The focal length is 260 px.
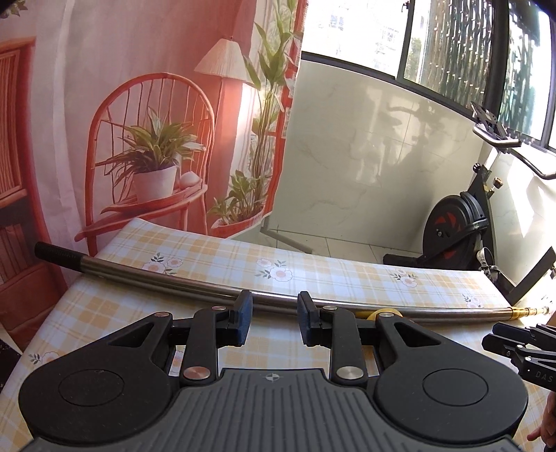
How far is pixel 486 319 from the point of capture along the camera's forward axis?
0.370m

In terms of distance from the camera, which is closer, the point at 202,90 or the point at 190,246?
the point at 190,246

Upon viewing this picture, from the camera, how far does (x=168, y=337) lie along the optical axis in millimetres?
84

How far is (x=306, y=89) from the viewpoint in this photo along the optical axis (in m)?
1.158

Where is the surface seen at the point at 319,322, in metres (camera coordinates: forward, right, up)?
(0.104, 0.019, -0.036)

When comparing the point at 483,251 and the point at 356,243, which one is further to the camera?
the point at 356,243

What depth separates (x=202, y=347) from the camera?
2.85 inches

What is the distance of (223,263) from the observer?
1.448 feet

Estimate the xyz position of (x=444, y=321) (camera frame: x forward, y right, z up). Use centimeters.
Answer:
(36.5, 30.2, -15.0)

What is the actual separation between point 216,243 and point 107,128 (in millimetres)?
351

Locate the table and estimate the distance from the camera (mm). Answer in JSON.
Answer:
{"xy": [209, 250], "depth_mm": 464}

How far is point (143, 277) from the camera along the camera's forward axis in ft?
1.119

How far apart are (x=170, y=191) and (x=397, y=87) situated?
126.4 cm

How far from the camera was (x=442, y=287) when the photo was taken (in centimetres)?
47.9

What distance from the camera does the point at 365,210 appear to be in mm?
1484

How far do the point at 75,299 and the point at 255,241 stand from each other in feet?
3.466

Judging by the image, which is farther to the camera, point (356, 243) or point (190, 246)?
point (356, 243)

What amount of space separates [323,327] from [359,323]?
0.015 m
